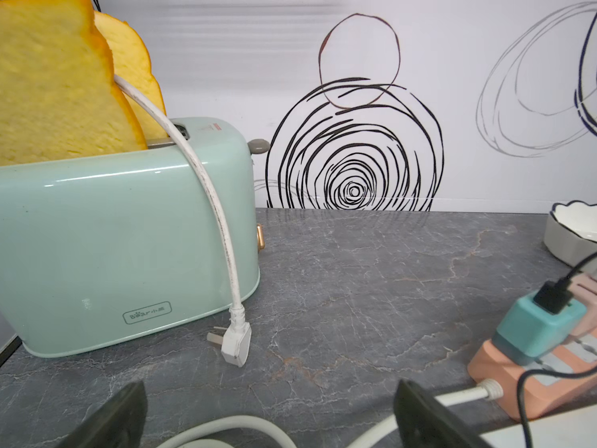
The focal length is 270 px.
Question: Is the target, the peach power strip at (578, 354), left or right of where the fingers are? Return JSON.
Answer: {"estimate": "right"}

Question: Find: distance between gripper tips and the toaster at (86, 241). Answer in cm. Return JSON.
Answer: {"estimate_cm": 16.6}

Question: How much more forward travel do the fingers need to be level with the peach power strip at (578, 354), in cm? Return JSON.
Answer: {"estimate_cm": 8.9}

